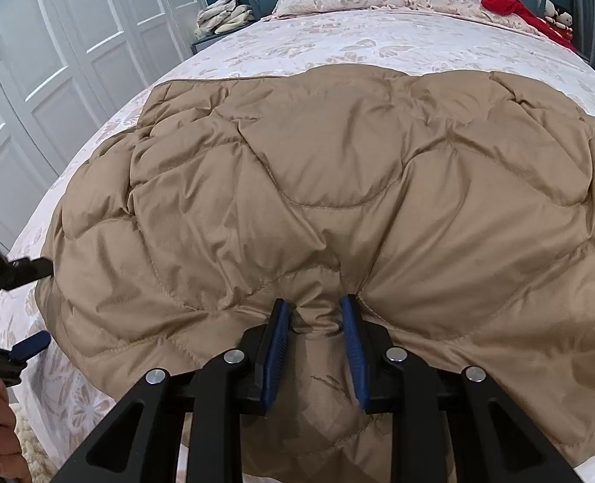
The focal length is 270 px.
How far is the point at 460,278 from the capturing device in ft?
0.30

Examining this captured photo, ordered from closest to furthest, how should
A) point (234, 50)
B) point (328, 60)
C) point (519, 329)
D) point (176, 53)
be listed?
point (519, 329)
point (328, 60)
point (234, 50)
point (176, 53)

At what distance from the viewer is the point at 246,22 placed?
122.6 centimetres

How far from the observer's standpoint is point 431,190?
0.10 meters

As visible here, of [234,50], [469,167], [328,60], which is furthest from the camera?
[234,50]

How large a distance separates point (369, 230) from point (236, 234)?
0.06 metres

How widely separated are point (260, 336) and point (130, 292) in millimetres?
78

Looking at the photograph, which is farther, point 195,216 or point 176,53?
point 176,53

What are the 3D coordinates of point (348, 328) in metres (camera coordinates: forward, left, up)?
(0.091, -0.018, -0.032)

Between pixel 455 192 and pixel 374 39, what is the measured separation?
54.9 cm

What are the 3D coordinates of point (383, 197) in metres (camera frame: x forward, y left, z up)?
(0.108, -0.036, 0.019)

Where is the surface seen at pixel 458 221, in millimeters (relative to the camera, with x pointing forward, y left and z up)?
(95, -66, 8)

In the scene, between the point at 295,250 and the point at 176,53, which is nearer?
the point at 295,250

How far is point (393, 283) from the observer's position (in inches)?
3.98

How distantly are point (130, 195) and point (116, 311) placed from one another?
0.223 ft

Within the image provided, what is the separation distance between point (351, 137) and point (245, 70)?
1.453ft

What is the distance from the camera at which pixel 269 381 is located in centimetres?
6.8

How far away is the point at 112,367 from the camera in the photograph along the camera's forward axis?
0.10 metres

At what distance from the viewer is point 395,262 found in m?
0.10

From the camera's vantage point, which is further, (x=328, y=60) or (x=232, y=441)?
(x=328, y=60)

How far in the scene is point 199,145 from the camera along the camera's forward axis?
0.14m

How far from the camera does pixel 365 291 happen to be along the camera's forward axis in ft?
0.36

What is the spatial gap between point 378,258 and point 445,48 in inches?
21.47
